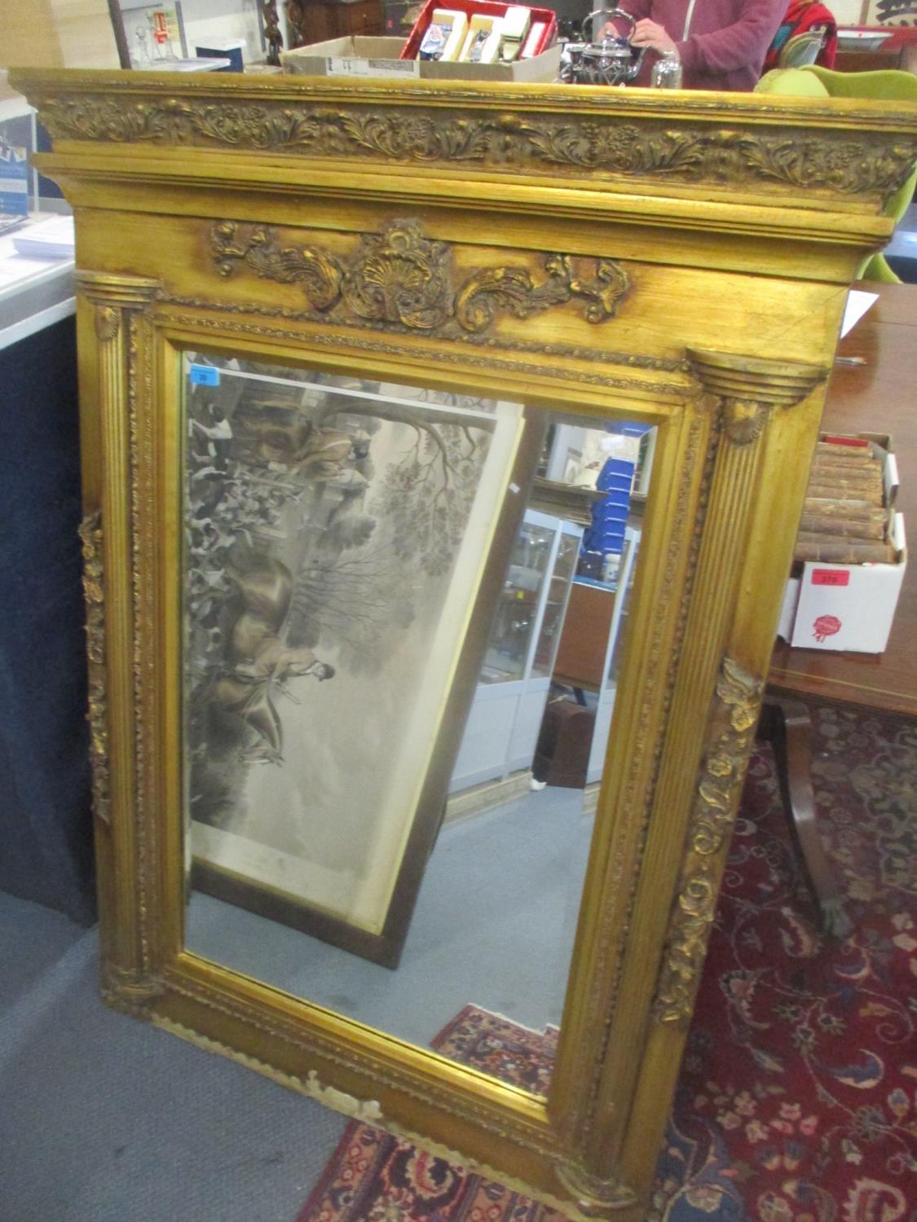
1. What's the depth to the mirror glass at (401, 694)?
6.4 feet.
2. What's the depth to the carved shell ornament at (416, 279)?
5.4 feet.
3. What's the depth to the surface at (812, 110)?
4.7 feet.
